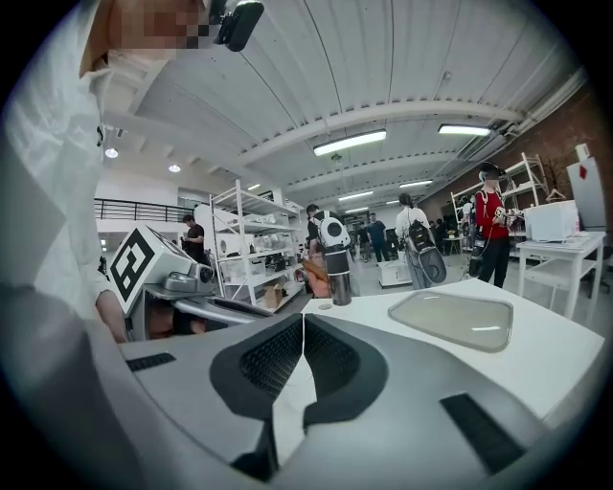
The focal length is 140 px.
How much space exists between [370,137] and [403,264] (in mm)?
2276

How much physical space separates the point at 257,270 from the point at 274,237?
0.76 meters

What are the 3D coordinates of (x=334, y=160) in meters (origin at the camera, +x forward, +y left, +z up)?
(2.546, -0.585, 1.600)

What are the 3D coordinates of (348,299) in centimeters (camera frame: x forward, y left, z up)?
(56.2, -18.0, -23.3)

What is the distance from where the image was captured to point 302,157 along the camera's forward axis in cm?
295.2

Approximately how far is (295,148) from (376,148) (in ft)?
6.12

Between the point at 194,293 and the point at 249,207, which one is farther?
the point at 249,207

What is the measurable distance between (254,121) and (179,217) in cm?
737.1

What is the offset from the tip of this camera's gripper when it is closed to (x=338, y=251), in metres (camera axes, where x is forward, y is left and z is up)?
(0.460, -0.143, 0.019)

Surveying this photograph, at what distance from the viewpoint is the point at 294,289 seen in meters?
2.92

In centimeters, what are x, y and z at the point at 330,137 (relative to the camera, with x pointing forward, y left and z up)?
(232.6, -49.3, 197.2)

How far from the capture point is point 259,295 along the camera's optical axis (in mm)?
2622

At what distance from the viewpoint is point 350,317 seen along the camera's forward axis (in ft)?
1.52

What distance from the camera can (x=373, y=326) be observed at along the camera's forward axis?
37.7cm

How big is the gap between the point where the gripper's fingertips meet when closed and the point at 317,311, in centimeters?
50.6

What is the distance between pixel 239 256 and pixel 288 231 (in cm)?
159.8

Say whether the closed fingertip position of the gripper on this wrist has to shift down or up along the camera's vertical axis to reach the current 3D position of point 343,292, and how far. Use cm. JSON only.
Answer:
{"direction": "down", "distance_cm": 14.9}

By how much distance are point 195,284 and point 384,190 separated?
6.18 meters

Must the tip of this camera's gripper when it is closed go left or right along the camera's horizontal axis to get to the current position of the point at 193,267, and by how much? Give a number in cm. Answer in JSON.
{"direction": "left", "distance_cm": 11.4}

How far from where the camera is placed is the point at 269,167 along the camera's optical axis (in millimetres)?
3119

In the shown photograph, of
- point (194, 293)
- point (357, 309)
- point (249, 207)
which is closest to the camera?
point (194, 293)

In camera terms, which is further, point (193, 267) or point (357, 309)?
point (357, 309)

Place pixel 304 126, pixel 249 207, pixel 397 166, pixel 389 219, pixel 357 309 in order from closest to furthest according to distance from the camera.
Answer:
pixel 357 309
pixel 304 126
pixel 249 207
pixel 397 166
pixel 389 219

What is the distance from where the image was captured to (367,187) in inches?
200.53

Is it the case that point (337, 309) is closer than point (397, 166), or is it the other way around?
point (337, 309)

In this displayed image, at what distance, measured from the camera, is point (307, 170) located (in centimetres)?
360.5

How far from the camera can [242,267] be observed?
6.269ft
